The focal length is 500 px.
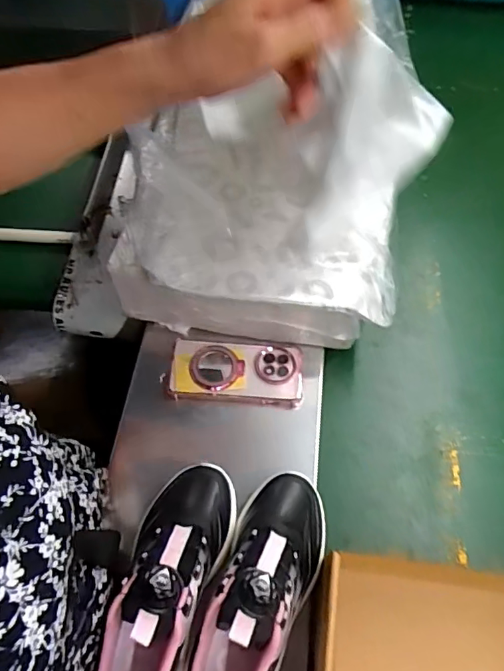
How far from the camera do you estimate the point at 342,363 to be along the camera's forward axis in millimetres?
657

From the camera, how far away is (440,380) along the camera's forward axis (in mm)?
660

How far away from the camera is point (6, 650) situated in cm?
23.4

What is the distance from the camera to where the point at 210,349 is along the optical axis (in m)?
0.634

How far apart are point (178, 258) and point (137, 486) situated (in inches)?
19.73

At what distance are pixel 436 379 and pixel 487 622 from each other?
0.916 ft

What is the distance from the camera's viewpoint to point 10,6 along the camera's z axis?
40.13 inches

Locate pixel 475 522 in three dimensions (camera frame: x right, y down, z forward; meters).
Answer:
(0.255, 0.213, 0.570)

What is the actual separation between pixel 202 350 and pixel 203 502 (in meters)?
0.202

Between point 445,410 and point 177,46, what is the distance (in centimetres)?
52.4

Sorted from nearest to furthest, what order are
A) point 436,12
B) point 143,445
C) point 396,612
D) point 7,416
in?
point 7,416
point 396,612
point 143,445
point 436,12

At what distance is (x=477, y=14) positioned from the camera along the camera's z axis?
115.1 cm

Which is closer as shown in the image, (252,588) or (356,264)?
(252,588)

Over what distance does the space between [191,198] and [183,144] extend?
0.109m

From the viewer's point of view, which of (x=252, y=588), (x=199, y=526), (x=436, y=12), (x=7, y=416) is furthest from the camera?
(x=436, y=12)

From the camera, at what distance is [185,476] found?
1.723 ft

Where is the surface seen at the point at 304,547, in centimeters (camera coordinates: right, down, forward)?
(5.0, 20.2, 47.6)

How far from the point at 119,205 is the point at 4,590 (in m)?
0.734

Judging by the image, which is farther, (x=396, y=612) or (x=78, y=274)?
(x=78, y=274)

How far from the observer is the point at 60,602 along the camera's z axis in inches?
10.84

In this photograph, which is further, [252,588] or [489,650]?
[489,650]

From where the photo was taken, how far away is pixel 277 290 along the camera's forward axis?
582mm

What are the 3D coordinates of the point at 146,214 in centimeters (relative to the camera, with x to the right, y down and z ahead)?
(-13.0, -14.9, 61.7)
